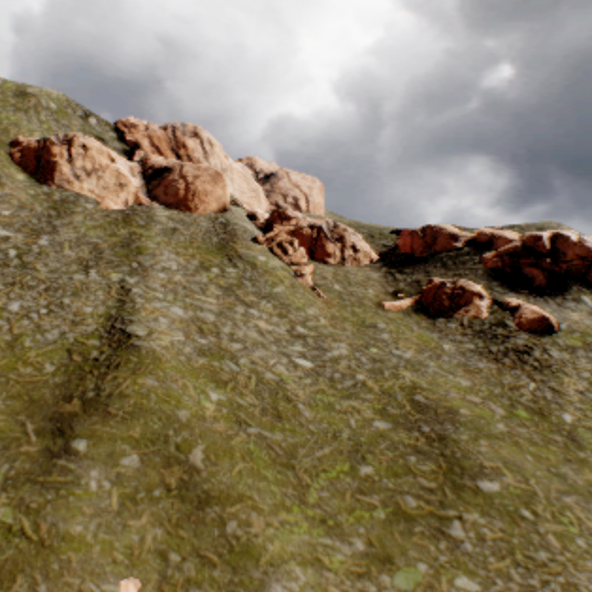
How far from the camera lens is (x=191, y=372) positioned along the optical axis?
37.4m

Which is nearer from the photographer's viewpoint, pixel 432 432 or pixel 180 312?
pixel 432 432

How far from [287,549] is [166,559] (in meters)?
5.13

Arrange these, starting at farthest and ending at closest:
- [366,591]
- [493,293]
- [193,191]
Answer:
[193,191] → [493,293] → [366,591]

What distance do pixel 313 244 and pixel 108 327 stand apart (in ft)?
100.0

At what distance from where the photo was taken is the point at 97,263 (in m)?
48.7

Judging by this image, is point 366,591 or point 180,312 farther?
point 180,312

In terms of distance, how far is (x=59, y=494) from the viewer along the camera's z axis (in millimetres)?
26901

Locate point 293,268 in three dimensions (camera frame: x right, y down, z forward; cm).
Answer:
(-46, -283, 5868)

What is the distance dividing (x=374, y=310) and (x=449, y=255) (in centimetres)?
1561

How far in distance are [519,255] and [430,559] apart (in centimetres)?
3961

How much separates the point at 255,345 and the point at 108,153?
36488mm

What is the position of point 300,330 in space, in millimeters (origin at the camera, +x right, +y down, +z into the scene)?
(202, 2575, 48156)

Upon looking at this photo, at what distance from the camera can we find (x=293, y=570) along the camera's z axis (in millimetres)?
25962

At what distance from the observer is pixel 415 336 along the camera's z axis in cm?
5177

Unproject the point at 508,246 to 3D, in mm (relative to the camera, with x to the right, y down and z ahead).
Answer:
(20894, -5234, 61722)

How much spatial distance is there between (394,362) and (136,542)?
2511cm

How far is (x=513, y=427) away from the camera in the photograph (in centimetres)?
3961

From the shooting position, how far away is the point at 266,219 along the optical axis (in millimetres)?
69503

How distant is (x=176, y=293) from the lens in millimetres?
47100

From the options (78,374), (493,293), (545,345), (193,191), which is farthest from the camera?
(193,191)

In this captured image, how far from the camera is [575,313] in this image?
55038 millimetres

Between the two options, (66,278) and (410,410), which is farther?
(66,278)
